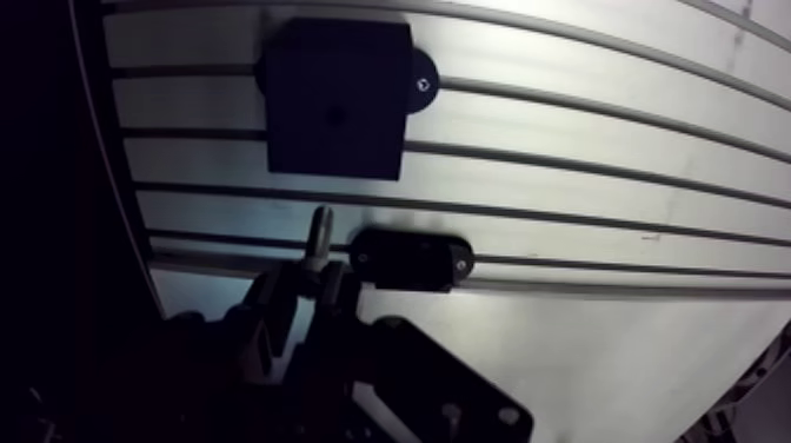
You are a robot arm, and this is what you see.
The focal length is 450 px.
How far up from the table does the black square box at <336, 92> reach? approx. 72 mm
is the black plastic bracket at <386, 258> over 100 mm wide no
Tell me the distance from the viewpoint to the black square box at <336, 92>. approx. 219 mm
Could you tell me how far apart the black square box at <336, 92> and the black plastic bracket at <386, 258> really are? approx. 174 mm
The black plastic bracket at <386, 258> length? approx. 102 mm
